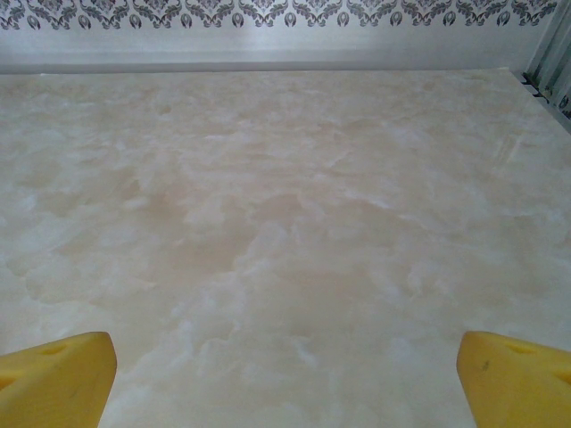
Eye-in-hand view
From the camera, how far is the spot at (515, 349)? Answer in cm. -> 7.8
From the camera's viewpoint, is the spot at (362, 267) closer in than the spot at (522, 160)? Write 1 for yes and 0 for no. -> 1
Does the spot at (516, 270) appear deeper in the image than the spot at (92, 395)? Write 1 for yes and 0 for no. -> 1
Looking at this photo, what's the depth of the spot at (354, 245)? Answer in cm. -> 22.6
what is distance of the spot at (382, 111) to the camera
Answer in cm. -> 33.8
